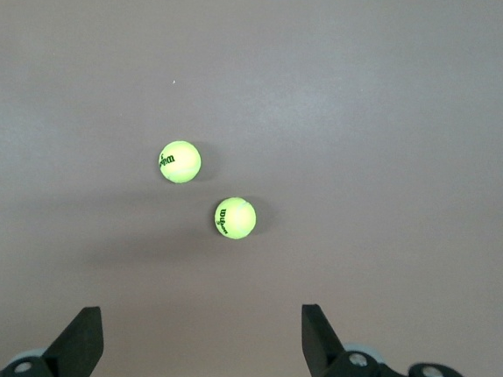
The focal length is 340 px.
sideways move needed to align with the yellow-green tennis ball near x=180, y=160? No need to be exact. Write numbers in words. left by five centimetres
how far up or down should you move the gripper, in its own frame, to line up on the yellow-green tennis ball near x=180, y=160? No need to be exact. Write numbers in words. up by six centimetres
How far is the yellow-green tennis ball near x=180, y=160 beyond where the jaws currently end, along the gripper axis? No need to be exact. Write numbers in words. thirty-seven centimetres
